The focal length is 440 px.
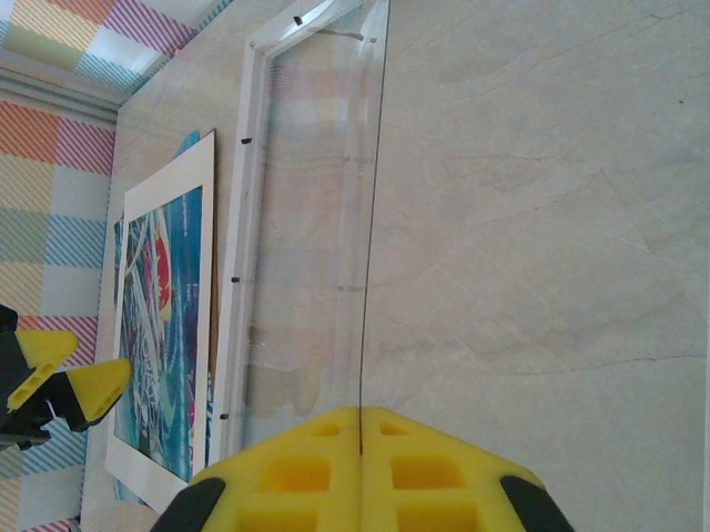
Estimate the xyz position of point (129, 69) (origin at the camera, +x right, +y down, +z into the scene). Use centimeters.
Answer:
(-33.9, -30.5, 66.4)

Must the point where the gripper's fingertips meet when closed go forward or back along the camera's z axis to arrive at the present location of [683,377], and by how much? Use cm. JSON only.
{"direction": "forward", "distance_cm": 6.6}

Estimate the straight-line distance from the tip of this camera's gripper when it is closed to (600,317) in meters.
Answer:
0.136

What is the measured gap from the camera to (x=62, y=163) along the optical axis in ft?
2.506

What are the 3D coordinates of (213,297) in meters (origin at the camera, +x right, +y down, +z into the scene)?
(-0.135, 0.030, 0.431)

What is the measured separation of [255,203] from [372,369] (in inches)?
6.97

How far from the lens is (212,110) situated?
475mm

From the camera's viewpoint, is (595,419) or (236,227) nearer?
(595,419)

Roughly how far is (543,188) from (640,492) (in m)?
0.130

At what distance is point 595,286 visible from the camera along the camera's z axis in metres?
0.183

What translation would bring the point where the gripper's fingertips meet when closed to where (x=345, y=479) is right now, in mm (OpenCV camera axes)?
(-2, -4, -29)

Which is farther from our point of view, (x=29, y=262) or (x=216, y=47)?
(x=29, y=262)

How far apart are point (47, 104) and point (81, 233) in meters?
0.228

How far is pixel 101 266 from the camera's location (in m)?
0.800

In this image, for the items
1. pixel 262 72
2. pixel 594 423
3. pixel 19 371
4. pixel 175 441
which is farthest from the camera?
pixel 175 441

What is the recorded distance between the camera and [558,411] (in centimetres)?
18.9

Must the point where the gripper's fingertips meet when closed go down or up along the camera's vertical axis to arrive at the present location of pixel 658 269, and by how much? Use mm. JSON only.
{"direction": "up", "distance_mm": 34}

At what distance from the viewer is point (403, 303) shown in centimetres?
25.7

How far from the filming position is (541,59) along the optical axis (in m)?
0.208

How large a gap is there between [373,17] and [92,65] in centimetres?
56.5

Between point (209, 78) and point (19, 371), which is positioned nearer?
point (19, 371)

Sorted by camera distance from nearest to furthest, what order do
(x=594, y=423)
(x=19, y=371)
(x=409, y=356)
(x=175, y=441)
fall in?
(x=594, y=423)
(x=409, y=356)
(x=19, y=371)
(x=175, y=441)

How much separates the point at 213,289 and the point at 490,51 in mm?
323

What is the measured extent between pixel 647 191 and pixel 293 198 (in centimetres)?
24.1

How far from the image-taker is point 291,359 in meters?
0.331

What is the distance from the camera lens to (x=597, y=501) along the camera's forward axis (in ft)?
0.574

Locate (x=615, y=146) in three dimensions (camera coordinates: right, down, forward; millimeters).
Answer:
(112, -51, 182)
